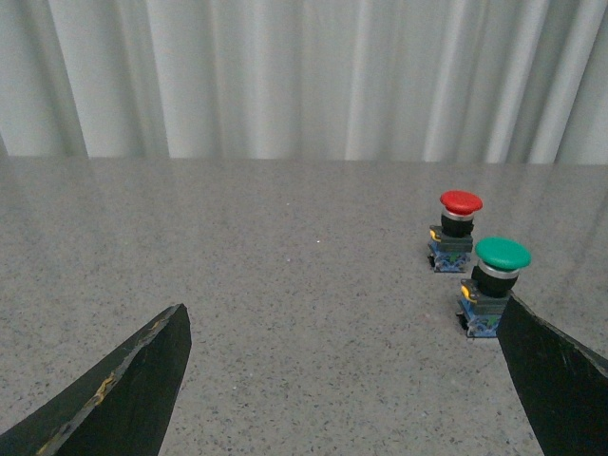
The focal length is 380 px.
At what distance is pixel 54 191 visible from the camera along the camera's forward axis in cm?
55.1

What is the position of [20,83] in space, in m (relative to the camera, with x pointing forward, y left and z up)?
(0.627, 0.473, 0.251)

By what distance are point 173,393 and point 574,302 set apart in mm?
376

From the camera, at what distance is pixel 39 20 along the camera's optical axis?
0.600 m

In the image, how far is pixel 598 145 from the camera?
66.4 centimetres

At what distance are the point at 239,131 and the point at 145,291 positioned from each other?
0.407 meters

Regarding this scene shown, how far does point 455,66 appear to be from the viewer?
1.990ft

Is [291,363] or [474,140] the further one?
[474,140]

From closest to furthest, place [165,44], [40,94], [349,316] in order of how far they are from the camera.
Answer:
[349,316] → [165,44] → [40,94]

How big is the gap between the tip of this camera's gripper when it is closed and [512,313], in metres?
0.045

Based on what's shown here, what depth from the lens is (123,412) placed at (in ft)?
0.229

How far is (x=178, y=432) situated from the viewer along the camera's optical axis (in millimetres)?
230

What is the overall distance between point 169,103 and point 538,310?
59.7 cm

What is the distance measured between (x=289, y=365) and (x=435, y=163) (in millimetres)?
512

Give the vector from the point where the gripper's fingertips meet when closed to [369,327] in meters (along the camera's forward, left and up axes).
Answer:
(0.210, -0.045, -0.056)

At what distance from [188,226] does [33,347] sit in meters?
0.207

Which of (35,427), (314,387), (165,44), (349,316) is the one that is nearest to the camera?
(35,427)

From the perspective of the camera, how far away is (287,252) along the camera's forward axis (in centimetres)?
41.2

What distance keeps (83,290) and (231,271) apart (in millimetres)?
138

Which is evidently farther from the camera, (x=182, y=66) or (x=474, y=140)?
(x=474, y=140)

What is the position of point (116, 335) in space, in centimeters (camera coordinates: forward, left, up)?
(30.1, 15.0, -8.2)

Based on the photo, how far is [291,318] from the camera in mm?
320

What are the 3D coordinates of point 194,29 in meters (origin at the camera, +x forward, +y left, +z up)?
(0.597, 0.174, 0.323)

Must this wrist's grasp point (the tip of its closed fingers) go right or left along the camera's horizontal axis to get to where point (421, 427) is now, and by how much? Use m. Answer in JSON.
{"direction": "right", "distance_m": 0.065}

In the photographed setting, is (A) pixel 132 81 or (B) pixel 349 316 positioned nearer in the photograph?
(B) pixel 349 316

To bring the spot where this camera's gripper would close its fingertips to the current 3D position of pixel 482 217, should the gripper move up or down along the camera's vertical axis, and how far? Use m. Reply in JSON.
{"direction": "up", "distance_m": 0.043}

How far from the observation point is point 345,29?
0.587 meters
